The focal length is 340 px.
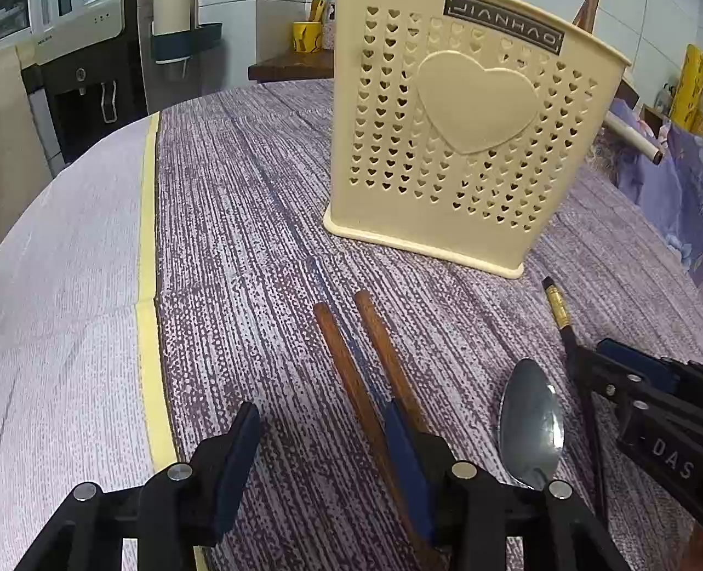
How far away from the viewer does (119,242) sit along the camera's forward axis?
18.0cm

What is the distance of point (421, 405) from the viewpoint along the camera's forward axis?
0.133 meters

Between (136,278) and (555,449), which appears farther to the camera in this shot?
(136,278)

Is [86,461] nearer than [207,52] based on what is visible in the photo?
Yes

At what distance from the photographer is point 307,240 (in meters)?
0.196

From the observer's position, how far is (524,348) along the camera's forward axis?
0.162 meters

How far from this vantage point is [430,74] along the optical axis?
12.5 centimetres

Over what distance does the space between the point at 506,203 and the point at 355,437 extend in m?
0.141

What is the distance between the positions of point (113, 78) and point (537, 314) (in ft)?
2.630

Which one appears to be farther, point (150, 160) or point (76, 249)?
point (150, 160)

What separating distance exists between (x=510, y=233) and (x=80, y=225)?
0.294 meters

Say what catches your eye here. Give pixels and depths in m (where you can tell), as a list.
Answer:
- water dispenser [91,74]
- gold band [559,310]
- cream perforated utensil holder [463,118]: 0.137 m
- metal spoon [532,425]: 0.114 m

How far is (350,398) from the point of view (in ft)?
0.431

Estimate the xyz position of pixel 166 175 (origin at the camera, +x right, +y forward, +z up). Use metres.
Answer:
(-0.151, 0.239, 0.097)

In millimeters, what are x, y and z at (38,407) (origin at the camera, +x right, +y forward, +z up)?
(-148, 99, -54)

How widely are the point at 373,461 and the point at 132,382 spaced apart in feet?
0.356

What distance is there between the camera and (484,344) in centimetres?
16.0

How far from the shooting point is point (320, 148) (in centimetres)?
28.8
